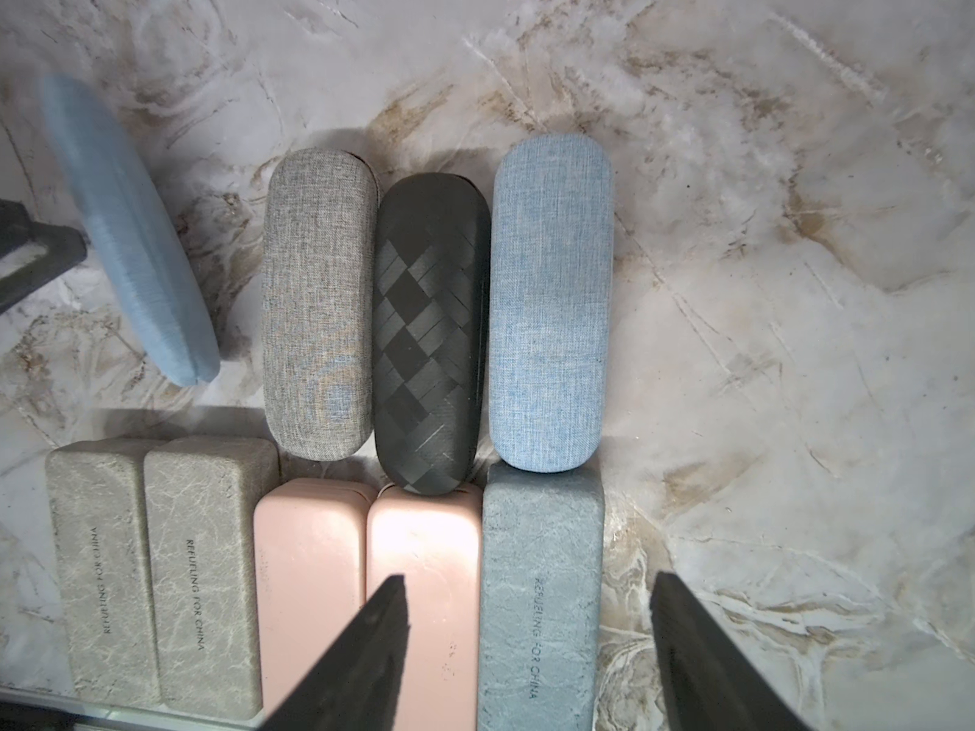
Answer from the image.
Prompt: I want to touch the black case at column 433, row 229. How should I move, in my own frame?
1) right 0.051 m / up 0.053 m / forward 0.146 m 2) right 0.051 m / down 0.053 m / forward 0.146 m 3) left 0.051 m / down 0.053 m / forward 0.146 m 4) left 0.051 m / up 0.053 m / forward 0.146 m
Response: 4

Prompt: To aim straight at the light blue case at column 120, row 206, how far up or down in the gripper frame should the gripper travel?
1) up 0.061 m 2) down 0.061 m
Response: 1

Prompt: Looking at the image, does the light blue case at column 120, row 206 sit to the right of the end effector?
1) No 2) Yes
Response: 1

Prompt: How far is the light blue case at column 120, row 206 in front of your fingers, counting only the direction they point?
1) 0.111 m 2) 0.234 m 3) 0.161 m
Response: 3

